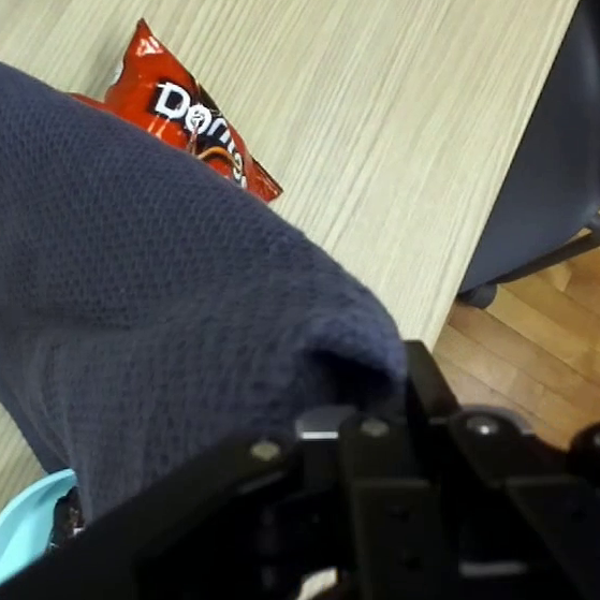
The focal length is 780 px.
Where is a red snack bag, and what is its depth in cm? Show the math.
Pixel: (156, 98)
Edges: (120, 67), (272, 199)
Apparent size = sqrt((272 - 120)^2 + (199 - 67)^2) = 201 px
Physical size ≈ 11.8 cm
Distance = focal length * physical size / apparent size = 780 * 11.8 / 201 = 45.8 cm
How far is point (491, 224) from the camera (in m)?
0.894
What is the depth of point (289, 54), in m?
0.519
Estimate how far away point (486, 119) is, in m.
0.565
